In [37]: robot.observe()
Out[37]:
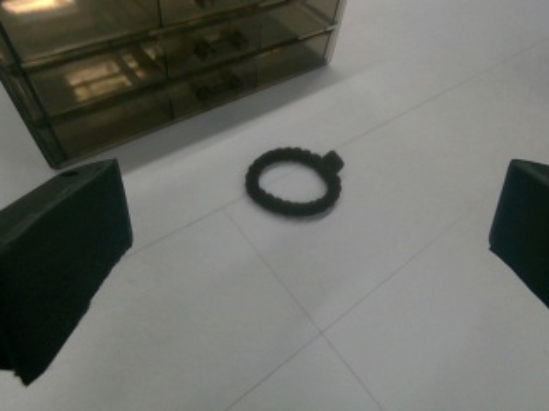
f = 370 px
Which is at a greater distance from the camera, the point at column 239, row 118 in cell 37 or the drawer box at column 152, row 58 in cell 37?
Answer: point at column 239, row 118 in cell 37
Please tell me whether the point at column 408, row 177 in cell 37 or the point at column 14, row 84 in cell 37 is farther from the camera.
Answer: point at column 408, row 177 in cell 37
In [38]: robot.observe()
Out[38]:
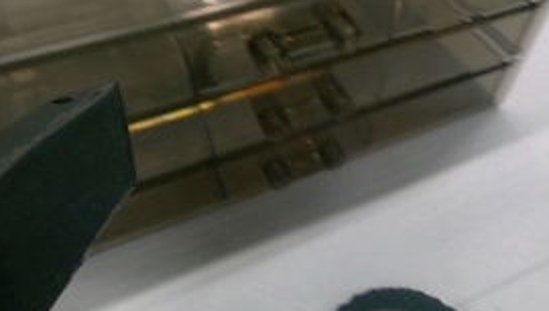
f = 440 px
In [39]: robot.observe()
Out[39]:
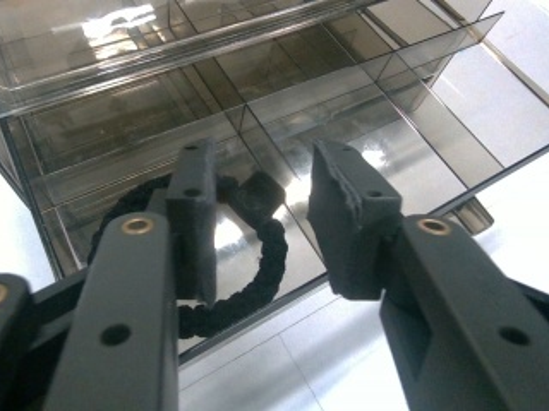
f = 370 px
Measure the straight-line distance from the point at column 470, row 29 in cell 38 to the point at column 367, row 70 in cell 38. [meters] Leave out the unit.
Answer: 0.048
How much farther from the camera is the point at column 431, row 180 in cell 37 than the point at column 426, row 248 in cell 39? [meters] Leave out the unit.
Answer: 0.185
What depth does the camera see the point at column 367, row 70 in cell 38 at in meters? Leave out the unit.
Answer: 0.164
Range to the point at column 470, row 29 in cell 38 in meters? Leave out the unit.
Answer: 0.169
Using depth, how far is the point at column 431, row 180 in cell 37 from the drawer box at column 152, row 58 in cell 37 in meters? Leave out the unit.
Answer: 0.198
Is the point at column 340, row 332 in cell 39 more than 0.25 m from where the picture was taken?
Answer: no
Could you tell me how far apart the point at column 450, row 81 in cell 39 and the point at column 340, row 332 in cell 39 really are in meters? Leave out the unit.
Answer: 0.217
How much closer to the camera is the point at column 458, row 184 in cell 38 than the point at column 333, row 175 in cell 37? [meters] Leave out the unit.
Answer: 0.043
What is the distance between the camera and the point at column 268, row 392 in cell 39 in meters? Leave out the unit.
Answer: 0.164
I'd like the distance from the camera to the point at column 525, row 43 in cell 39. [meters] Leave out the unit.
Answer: 0.336
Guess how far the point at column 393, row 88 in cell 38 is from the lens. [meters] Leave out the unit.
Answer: 0.180
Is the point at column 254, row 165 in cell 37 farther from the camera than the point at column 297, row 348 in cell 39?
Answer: yes
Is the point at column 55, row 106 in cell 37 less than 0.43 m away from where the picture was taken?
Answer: yes
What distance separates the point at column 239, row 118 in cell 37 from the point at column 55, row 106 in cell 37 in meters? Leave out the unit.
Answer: 0.118
